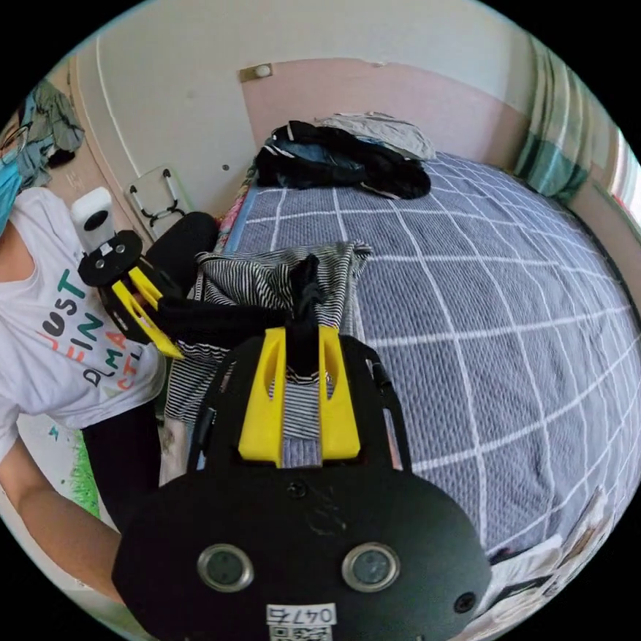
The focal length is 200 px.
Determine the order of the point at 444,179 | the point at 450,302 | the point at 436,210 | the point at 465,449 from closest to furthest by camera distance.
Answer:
the point at 465,449 < the point at 450,302 < the point at 436,210 < the point at 444,179

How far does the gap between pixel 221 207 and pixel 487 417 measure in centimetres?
159.0

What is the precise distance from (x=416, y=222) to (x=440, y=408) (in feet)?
1.306

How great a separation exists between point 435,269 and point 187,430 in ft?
1.588

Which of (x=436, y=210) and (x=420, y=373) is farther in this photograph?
(x=436, y=210)

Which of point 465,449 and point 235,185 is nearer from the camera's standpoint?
point 465,449

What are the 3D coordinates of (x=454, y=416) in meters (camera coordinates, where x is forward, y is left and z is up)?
(0.216, -0.176, -0.121)

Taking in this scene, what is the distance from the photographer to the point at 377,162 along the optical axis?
1.612ft

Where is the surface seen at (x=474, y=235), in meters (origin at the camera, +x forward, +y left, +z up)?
(0.393, -0.370, 0.207)

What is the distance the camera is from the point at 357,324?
296 mm

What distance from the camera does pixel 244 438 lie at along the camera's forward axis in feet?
0.194

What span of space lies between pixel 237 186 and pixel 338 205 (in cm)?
99.2

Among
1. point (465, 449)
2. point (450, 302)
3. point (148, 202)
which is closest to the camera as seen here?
point (465, 449)

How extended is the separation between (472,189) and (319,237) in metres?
0.656

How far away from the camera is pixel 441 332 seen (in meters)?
0.279

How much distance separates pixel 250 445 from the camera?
0.057 m

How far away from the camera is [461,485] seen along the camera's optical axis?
0.166 meters

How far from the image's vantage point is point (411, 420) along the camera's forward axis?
22.1cm

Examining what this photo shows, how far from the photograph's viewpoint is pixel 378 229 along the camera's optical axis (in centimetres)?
41.0

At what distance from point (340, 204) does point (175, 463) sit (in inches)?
24.22

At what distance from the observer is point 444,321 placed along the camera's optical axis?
0.946 feet

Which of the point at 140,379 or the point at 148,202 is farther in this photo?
the point at 148,202

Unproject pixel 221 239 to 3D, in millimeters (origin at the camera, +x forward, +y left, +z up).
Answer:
(462, 246, 207)
